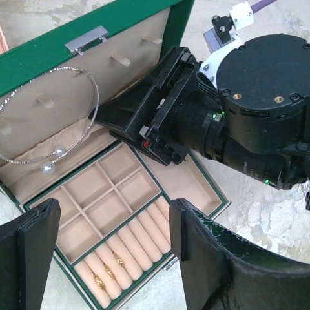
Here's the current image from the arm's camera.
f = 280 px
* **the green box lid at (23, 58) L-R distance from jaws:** left 65 millimetres
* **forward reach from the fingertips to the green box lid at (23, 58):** 90 millimetres
